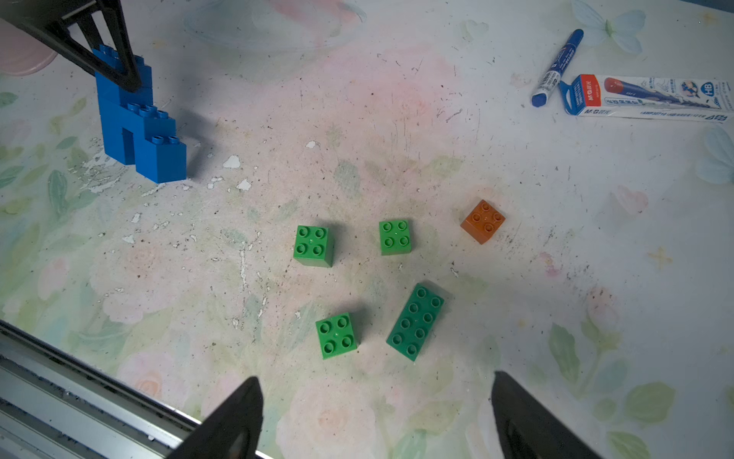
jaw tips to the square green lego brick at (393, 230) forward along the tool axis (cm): 18.8
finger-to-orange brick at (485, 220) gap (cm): 22.7
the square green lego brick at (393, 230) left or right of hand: right
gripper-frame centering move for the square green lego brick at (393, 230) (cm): 2.3 to the right, then 3.1 down
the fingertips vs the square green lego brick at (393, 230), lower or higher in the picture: lower
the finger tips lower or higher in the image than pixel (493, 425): higher
